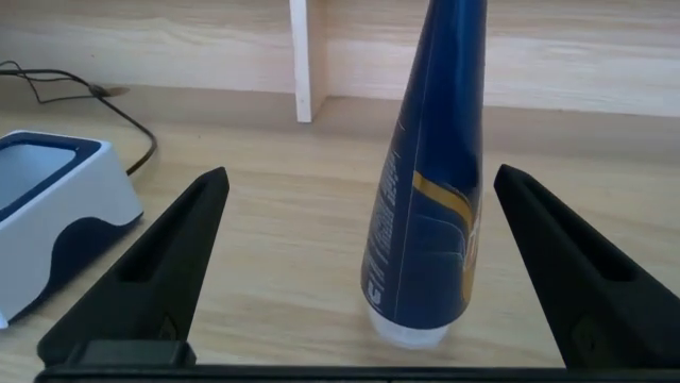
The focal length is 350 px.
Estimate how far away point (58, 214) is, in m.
0.212
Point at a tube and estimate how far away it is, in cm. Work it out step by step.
Location: (431, 202)
Edge pixels: (384, 165), (481, 178)
Span in the image = √((481 - 384)² + (178 - 165)²) = 98 px
Physical span ≈ 3.4 cm
Depth = focal length × physical span / span in the image = 350 × 3.4 / 98 = 12.1 cm
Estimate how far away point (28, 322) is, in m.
0.201
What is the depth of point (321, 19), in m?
0.431
